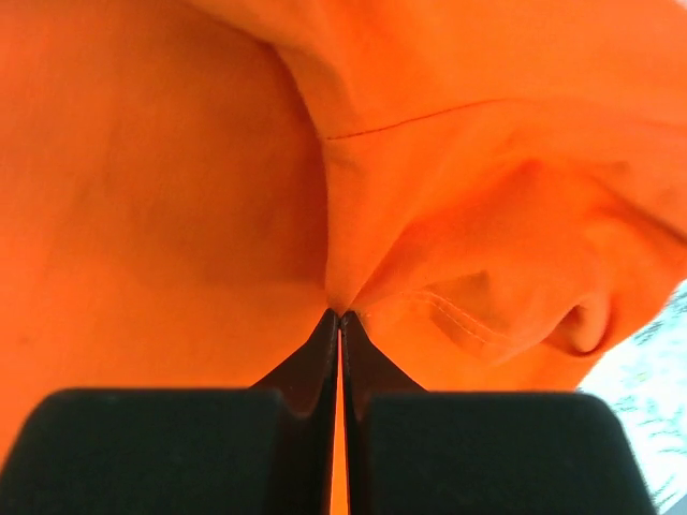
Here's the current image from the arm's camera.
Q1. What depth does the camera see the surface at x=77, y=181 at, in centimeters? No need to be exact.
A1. 13

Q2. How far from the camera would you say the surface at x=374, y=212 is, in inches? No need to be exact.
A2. 6

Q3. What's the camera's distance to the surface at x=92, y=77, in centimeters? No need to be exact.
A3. 12

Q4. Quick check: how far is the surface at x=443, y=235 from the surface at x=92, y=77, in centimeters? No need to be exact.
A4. 13

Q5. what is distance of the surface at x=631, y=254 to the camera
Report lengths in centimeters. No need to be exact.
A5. 19

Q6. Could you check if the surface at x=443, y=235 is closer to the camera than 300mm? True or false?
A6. true

